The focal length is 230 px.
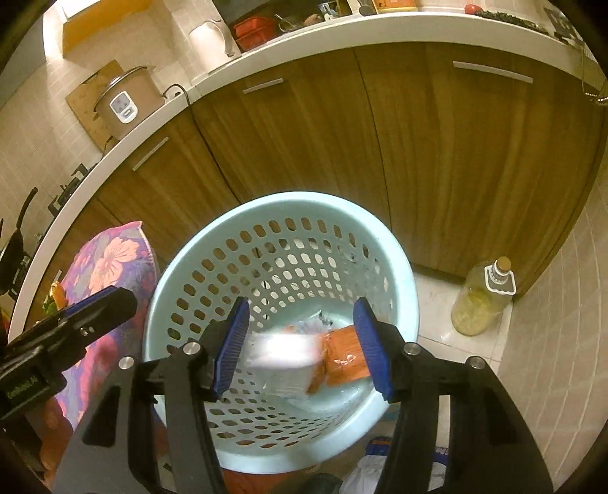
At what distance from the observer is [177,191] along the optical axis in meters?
0.643

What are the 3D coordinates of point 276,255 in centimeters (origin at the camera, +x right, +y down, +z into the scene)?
(-3.6, 1.1, 31.8)

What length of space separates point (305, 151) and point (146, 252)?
1.625ft

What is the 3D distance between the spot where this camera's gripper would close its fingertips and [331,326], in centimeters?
24.6

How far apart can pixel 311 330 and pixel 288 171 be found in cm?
53.3

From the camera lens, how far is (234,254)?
0.299m

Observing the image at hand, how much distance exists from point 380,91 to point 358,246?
332 millimetres

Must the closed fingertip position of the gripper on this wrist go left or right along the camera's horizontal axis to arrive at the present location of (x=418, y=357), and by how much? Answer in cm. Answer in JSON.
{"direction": "right", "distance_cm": 4.1}

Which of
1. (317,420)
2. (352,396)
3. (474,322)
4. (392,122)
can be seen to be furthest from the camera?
(474,322)

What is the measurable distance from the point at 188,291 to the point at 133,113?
775 millimetres

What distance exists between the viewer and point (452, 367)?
0.066 metres

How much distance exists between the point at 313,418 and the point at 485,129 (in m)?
0.548

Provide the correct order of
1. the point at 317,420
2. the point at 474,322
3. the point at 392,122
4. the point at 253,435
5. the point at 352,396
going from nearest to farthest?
the point at 253,435 → the point at 317,420 → the point at 352,396 → the point at 392,122 → the point at 474,322

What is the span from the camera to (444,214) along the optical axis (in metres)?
0.506

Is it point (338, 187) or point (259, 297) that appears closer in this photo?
point (259, 297)

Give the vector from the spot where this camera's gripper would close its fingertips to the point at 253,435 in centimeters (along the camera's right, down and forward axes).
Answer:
(-4.8, 13.8, 3.2)

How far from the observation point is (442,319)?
26.03 inches

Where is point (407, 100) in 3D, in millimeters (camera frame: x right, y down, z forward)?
(192, -270, 338)

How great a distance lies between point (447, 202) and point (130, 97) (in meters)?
1.052

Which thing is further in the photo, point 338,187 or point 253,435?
point 338,187

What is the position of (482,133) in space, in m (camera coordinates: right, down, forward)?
(0.324, -0.206, 0.293)

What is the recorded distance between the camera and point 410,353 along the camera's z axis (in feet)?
0.241

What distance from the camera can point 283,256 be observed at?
1.052ft

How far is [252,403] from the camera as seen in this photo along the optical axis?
26.3 cm

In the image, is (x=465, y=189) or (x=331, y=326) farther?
(x=465, y=189)

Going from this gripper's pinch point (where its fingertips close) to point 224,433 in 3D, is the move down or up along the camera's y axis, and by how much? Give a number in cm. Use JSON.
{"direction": "down", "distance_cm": 12.8}

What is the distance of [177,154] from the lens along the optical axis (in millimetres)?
604
